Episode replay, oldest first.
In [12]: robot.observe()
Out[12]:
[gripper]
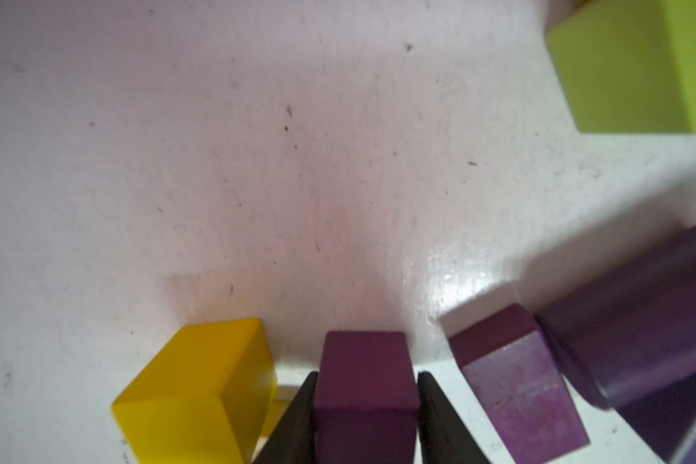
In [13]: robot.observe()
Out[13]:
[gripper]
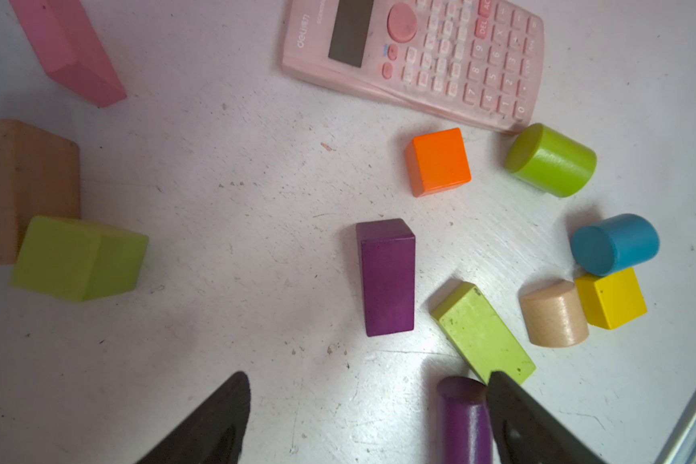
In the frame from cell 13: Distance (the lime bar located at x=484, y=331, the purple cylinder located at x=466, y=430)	0.047 meters
